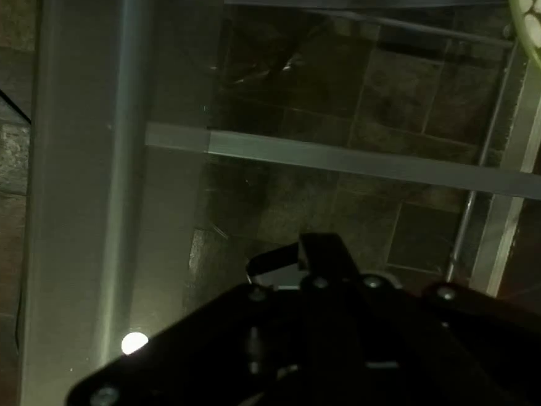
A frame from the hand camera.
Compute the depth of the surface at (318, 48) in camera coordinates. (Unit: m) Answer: 0.267 m
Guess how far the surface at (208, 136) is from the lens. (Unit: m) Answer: 0.271 m
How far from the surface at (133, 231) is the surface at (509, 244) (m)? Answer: 0.242 m
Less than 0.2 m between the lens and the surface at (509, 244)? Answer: no
